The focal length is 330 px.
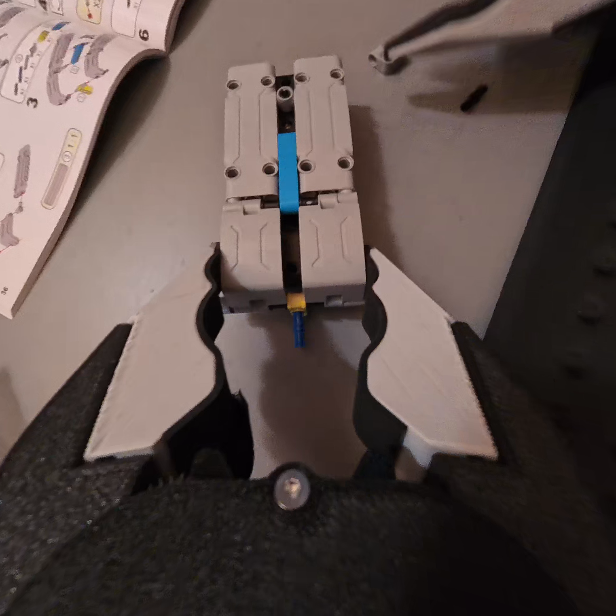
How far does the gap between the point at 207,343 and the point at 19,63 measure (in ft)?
0.738

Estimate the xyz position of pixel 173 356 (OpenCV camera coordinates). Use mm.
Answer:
(-33, 12, 80)

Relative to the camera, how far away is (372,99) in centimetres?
17.4

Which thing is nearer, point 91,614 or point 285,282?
point 91,614

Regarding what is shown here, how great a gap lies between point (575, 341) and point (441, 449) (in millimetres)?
107

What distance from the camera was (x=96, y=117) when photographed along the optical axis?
0.166 m

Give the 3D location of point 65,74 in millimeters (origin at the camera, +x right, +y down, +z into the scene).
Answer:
(-138, -132, 168)

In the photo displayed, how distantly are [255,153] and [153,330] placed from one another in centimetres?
8.9

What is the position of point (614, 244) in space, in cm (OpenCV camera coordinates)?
(12.6, -2.7, 13.8)

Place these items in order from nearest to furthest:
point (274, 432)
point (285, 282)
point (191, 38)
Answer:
point (285, 282) < point (274, 432) < point (191, 38)

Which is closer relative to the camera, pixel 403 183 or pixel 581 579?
pixel 581 579

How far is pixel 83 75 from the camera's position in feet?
0.546

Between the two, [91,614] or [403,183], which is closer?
[91,614]

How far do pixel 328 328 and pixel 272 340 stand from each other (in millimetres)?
28

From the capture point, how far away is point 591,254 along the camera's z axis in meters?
0.138

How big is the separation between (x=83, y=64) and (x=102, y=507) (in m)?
0.224

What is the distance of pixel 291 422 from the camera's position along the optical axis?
0.157 meters

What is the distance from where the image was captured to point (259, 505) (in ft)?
0.171

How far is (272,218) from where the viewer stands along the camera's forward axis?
12.7 cm

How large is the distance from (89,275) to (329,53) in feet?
0.613

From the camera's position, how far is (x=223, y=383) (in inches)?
2.96

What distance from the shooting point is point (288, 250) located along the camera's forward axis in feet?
0.443

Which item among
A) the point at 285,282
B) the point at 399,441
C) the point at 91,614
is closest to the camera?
the point at 91,614
